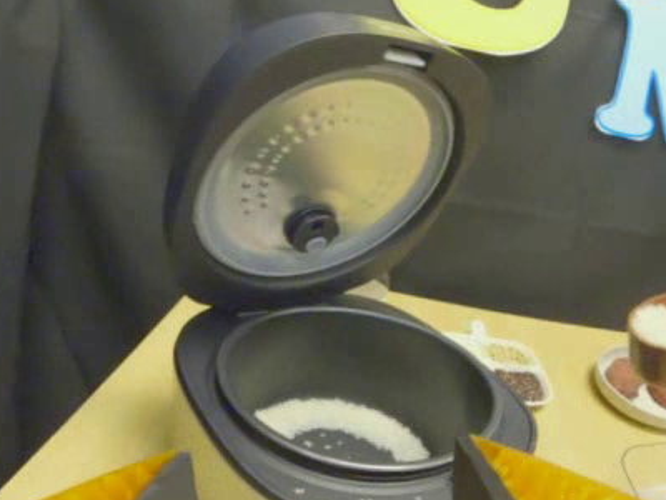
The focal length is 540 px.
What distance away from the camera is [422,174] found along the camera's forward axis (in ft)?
1.451

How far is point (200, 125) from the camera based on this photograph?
295 mm

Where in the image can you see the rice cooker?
(347,450)

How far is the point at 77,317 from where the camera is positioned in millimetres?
950

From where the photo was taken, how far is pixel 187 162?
31.0 cm

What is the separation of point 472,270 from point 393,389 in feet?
1.637

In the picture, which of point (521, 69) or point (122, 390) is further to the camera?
point (521, 69)

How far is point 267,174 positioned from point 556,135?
25.29 inches

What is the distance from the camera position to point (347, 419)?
47.6cm

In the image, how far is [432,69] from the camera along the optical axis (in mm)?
328

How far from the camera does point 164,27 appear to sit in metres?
0.741

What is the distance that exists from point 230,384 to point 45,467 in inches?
9.04

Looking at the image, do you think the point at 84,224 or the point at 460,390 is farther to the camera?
the point at 84,224

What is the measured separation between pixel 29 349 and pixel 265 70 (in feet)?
2.926

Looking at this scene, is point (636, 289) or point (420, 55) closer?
point (420, 55)

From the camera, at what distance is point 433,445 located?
0.439m

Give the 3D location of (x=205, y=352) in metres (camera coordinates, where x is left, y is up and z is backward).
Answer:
(0.095, -0.089, -0.387)

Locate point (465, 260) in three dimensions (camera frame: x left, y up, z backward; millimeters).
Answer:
(-234, -25, -921)
